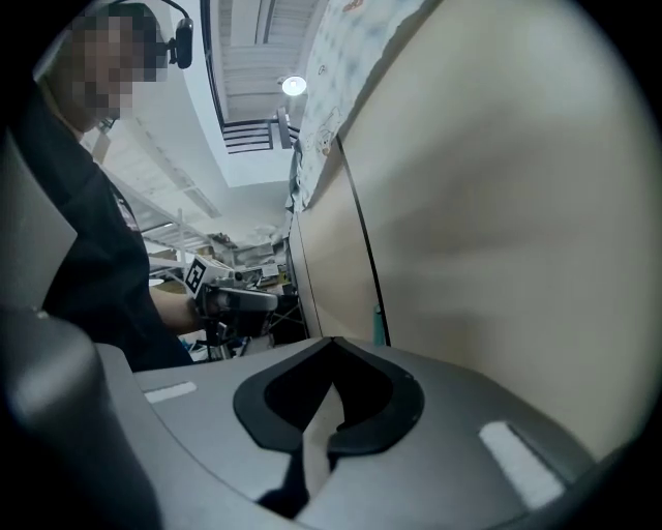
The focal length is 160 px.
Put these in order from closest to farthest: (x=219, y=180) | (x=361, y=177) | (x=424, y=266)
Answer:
1. (x=424, y=266)
2. (x=361, y=177)
3. (x=219, y=180)

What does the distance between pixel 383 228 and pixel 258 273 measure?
2.903 meters

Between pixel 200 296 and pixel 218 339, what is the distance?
3.16 inches

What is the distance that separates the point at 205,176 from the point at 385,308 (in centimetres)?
241.5

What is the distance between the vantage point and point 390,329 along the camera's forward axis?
0.939 ft

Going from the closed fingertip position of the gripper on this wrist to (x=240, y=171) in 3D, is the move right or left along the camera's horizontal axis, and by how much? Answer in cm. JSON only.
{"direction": "left", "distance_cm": 132.1}

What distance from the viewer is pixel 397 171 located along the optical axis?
18.4 centimetres

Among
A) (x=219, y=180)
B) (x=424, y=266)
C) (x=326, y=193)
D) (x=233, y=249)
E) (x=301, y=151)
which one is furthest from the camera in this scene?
(x=233, y=249)

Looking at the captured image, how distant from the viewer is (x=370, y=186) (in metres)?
0.246

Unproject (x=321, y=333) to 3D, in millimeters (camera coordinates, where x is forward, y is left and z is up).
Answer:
(1151, 99, -563)

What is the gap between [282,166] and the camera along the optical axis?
2.076 meters

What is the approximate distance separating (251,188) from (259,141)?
0.890m

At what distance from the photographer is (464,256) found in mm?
131

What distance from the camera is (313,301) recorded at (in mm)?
1134

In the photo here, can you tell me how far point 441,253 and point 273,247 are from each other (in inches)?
117.78

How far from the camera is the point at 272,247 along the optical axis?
282.3 centimetres

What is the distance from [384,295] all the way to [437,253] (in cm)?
14.6

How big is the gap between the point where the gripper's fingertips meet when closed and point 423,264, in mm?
155

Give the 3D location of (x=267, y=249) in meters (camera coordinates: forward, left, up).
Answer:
(2.793, 1.249, 0.220)

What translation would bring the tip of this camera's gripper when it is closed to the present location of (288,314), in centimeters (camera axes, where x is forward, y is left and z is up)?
(175.8, 56.9, -60.8)

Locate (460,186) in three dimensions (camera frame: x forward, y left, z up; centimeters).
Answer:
(11.7, -12.2, 7.2)

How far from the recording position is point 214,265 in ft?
0.777

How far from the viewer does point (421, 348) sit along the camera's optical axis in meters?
0.213

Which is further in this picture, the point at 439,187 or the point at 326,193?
the point at 326,193

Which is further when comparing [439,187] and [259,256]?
[259,256]

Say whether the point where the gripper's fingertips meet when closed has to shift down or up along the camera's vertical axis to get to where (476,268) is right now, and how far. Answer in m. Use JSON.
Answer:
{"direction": "up", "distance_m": 0.046}
